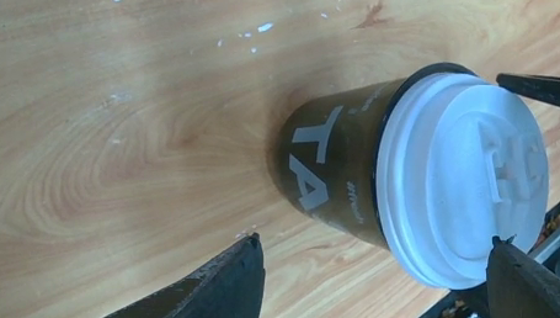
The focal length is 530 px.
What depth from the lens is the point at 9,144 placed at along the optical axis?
21.9 centimetres

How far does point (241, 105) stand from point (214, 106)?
14 mm

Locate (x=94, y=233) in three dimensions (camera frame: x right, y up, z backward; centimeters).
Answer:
(-7.6, -3.1, -23.8)

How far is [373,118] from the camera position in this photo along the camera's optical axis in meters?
0.209

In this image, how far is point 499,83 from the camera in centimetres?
20.6

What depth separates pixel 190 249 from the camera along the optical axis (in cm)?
26.1

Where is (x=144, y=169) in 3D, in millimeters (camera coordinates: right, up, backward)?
(-57, -5, -247)

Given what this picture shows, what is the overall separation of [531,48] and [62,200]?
0.356 m

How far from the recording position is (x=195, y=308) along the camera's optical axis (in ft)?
0.315

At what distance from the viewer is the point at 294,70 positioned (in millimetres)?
285

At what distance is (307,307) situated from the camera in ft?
0.990

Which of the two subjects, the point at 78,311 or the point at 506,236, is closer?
the point at 506,236

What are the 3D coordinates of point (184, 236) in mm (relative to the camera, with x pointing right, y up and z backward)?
(-43, -36, -259)

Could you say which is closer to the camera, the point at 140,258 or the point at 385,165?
the point at 385,165

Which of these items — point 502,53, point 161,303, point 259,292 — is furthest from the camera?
point 502,53

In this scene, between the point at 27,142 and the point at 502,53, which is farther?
the point at 502,53

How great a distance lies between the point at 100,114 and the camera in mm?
236

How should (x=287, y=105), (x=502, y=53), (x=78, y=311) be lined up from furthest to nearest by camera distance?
(x=502, y=53)
(x=287, y=105)
(x=78, y=311)

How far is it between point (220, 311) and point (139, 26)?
165 millimetres

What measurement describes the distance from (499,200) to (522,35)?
0.815 ft

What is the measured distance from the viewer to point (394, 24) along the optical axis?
12.69 inches

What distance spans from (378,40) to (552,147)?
228mm

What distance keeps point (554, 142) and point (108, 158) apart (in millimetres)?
374
